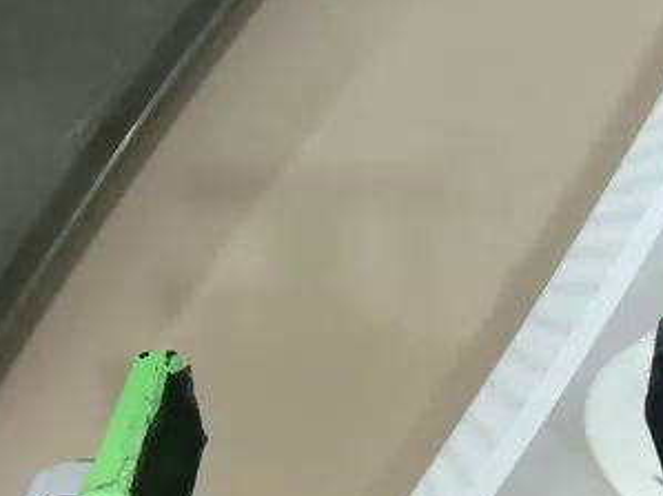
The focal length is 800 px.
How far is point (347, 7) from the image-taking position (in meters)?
0.250

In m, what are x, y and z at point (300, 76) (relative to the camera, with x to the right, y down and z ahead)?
(-0.010, -0.054, 0.250)

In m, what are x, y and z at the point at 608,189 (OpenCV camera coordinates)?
(0.089, -0.018, 0.246)

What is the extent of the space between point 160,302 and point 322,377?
2.20 inches

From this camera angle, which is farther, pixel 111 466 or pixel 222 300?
pixel 222 300

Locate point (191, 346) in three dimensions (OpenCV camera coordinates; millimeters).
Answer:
(-44, 31, 250)

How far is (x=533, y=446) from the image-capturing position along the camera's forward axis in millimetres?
252

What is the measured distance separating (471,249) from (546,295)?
28 mm

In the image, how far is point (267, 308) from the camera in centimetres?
25.1

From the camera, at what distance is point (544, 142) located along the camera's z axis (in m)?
0.253

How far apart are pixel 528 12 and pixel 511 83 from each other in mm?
25

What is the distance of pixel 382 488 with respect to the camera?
0.831 ft

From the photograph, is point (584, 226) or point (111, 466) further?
point (584, 226)

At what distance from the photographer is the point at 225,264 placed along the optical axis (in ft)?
0.820

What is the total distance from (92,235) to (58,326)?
1.24 inches

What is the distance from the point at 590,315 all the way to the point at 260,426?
0.115m

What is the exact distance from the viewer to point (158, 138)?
24.8cm

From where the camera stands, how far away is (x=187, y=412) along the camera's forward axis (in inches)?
5.37

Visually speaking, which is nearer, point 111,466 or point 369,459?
point 111,466

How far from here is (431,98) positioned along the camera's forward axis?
25.1cm

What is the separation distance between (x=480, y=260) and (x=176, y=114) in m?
0.107
